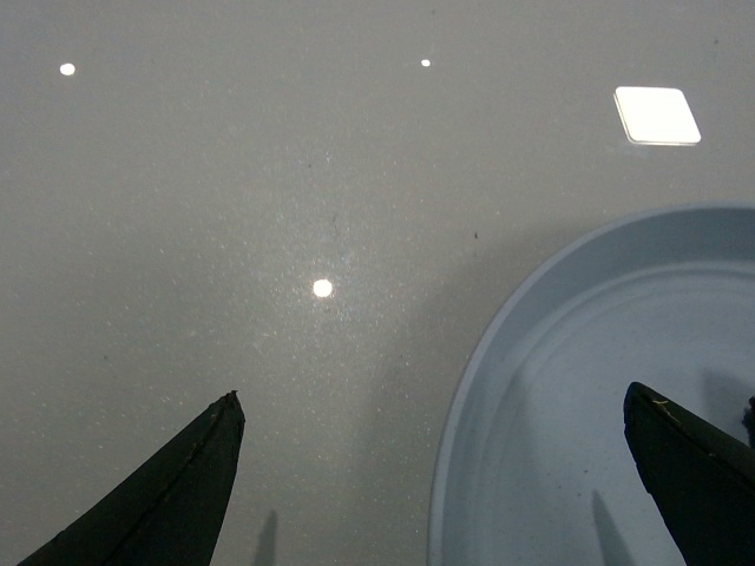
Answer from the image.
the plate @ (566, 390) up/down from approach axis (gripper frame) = Down by 26 mm.
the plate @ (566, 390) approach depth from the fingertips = 27 mm.
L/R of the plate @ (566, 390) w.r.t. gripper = Right.
